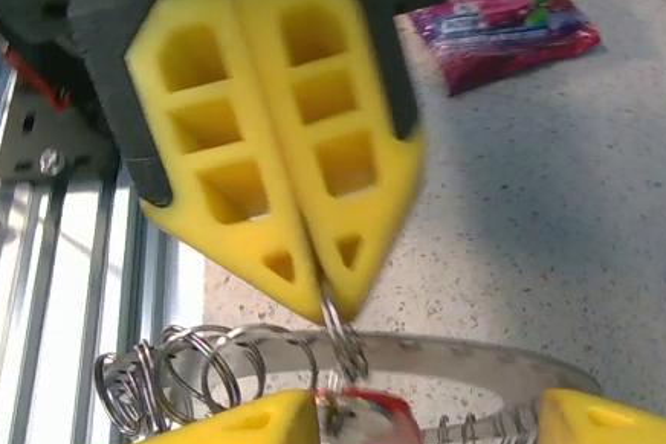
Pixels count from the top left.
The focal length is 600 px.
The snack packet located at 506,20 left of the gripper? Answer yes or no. No
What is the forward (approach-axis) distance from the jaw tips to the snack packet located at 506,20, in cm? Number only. 38.1
